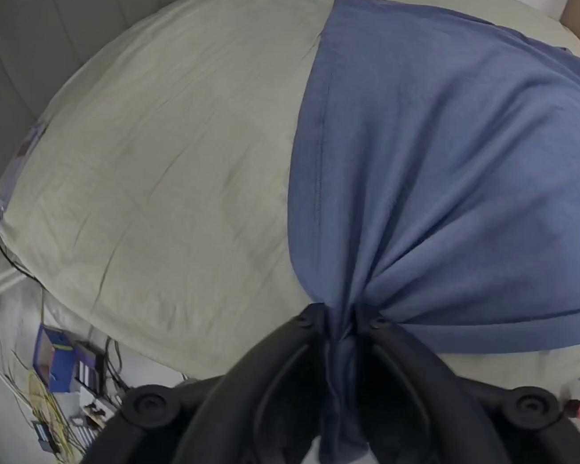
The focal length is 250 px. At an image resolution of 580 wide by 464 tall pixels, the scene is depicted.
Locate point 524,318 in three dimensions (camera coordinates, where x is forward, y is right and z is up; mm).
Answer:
(93, 125, -55)

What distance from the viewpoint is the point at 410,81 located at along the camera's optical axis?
171mm

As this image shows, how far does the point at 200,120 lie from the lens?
18.6cm

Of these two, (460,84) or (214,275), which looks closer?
(214,275)

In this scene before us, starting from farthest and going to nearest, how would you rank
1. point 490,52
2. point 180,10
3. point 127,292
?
point 180,10, point 490,52, point 127,292

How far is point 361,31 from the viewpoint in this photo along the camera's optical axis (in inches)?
8.76

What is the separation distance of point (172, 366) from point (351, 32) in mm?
345

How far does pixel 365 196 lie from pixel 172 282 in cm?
11.9

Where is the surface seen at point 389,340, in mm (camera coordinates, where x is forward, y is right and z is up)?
(76, 32, -38)

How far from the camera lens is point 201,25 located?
300 mm

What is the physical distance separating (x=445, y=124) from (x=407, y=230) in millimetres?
96

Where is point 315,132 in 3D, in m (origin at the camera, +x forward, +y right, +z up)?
(0.160, 0.016, 0.067)

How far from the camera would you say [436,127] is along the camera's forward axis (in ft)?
0.485

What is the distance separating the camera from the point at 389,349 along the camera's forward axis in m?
0.072

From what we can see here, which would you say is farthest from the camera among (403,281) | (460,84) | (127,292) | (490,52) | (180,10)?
(180,10)

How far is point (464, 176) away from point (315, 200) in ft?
0.303

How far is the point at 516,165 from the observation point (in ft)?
0.397

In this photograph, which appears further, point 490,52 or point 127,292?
point 490,52

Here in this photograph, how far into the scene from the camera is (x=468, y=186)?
0.122 meters

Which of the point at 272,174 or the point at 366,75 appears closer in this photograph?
the point at 272,174

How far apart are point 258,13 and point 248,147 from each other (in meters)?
0.298

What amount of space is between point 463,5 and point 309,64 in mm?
457

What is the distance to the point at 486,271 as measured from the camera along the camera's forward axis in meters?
0.106
